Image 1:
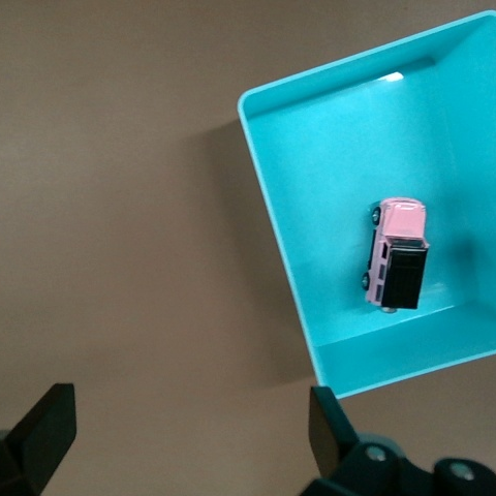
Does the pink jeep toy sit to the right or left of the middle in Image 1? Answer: right
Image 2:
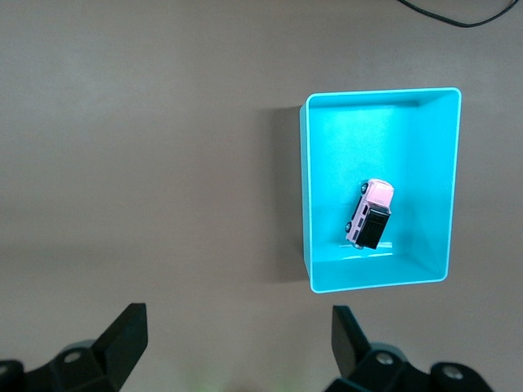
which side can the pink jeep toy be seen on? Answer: right
